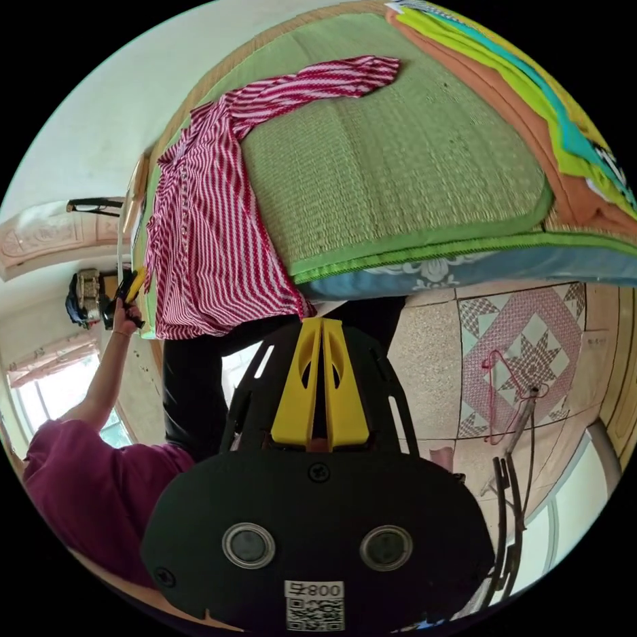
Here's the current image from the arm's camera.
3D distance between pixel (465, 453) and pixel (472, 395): 16.8 inches.
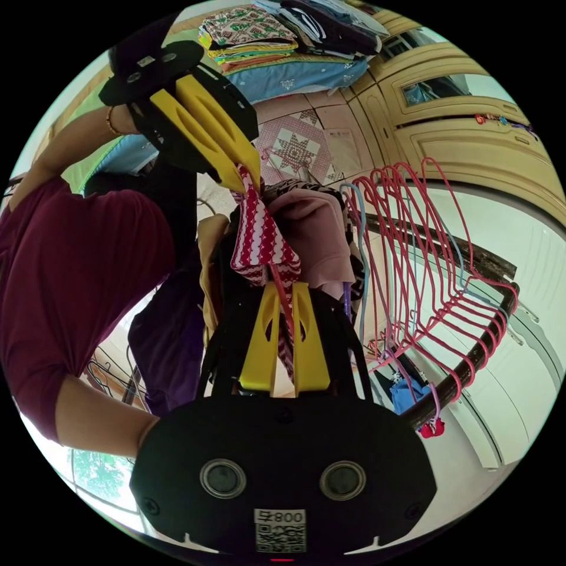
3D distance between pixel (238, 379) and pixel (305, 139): 68.4 inches.
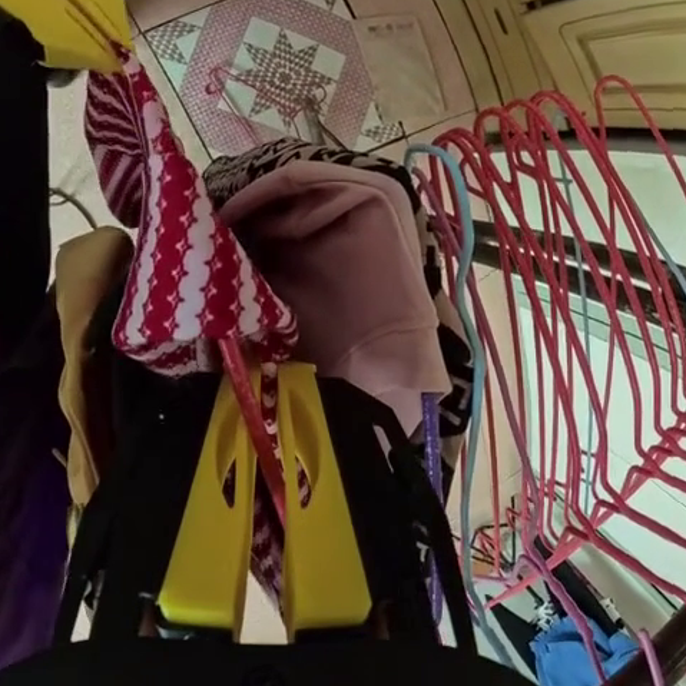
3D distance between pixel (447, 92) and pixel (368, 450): 77.8 inches.
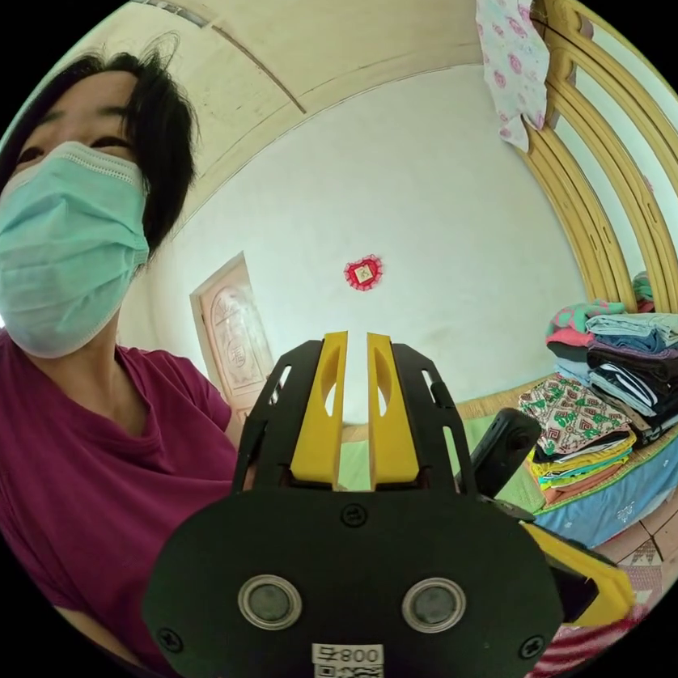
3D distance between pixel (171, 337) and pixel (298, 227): 121.9 inches.
